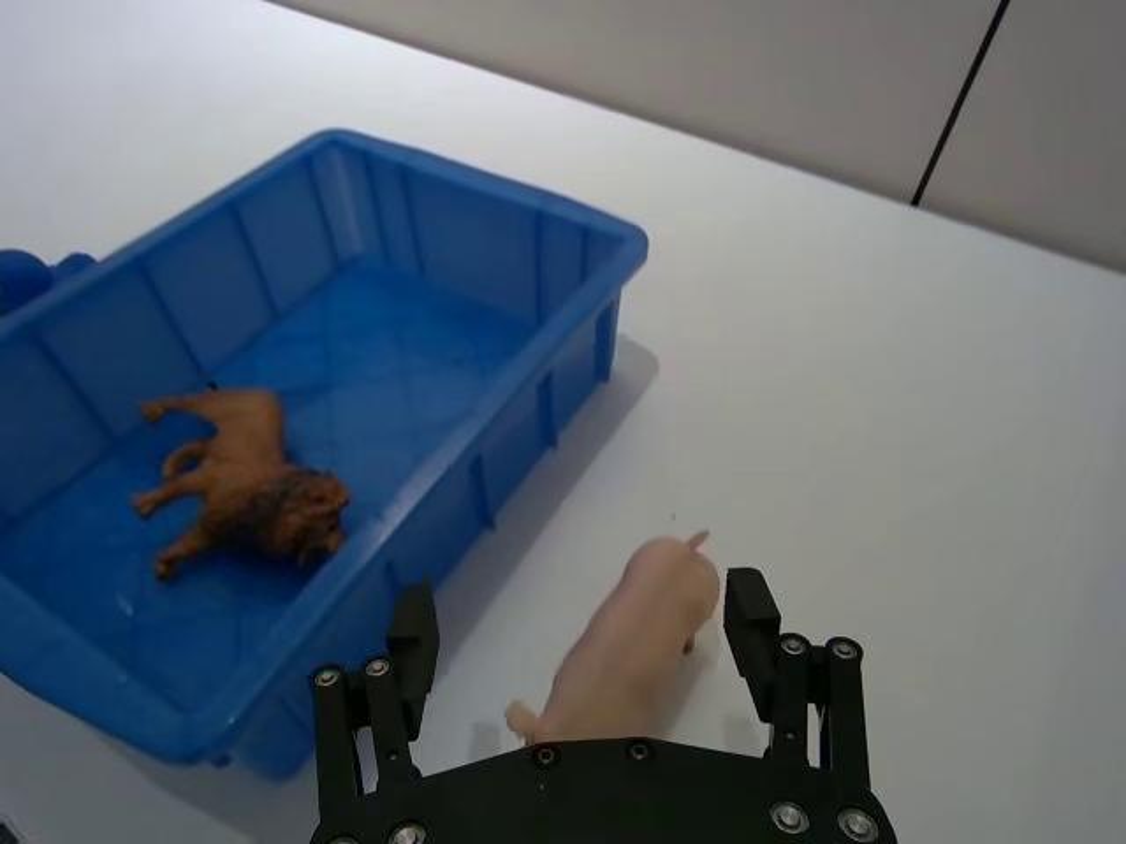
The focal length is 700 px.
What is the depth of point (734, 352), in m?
0.341
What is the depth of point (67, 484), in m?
0.278
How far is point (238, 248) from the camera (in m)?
0.309
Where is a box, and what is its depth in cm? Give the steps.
Position in the image: (581, 238)
Edge pixels: (88, 268), (459, 560)
Size in the image = sqrt((459 - 88)^2 + (560 - 268)^2) = 472 px
True size ≈ 18.2 cm
Depth = focal length * true size / size in the image = 700 * 18.2 / 472 = 27.0 cm
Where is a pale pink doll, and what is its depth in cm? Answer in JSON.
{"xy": [628, 635], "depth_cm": 19.6}
